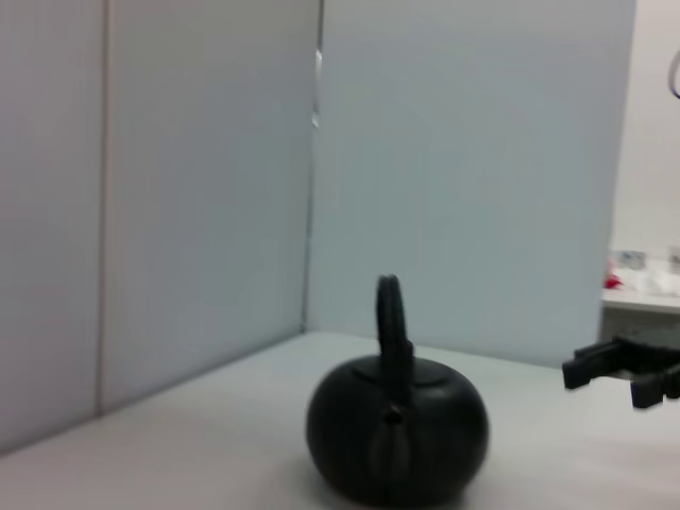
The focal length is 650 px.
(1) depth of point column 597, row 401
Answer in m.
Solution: approx. 0.69 metres
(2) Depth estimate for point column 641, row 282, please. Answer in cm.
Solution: approx. 187 centimetres
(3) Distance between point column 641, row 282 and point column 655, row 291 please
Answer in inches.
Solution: approx. 5 inches
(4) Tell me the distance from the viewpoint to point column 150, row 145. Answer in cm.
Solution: approx. 60 centimetres
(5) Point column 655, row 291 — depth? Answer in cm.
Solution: approx. 175 centimetres
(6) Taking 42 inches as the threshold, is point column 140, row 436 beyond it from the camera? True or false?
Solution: false
